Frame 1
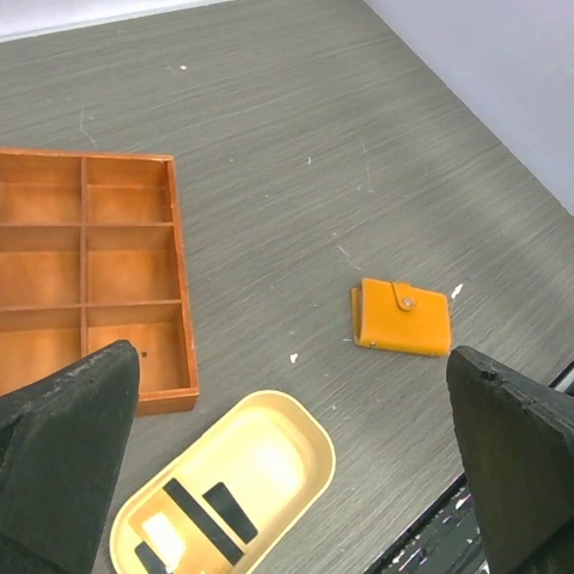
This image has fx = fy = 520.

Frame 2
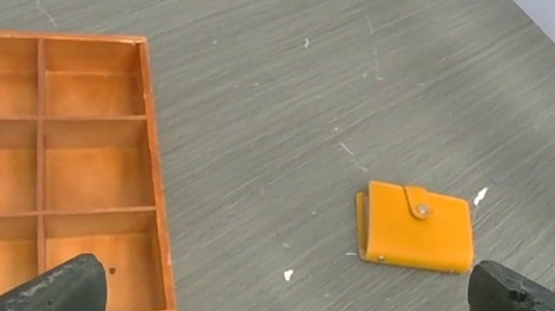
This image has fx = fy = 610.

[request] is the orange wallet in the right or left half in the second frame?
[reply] right
